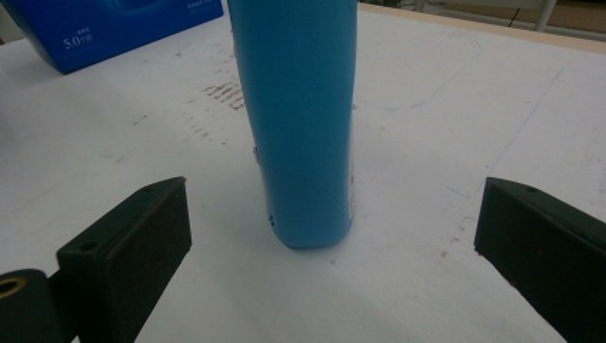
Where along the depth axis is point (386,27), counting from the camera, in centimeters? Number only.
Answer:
44.6
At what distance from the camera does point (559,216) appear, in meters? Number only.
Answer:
0.070
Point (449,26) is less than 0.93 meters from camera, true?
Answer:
yes
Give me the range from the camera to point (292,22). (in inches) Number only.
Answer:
4.5
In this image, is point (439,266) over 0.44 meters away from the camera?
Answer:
no
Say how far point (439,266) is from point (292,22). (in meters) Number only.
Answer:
0.157
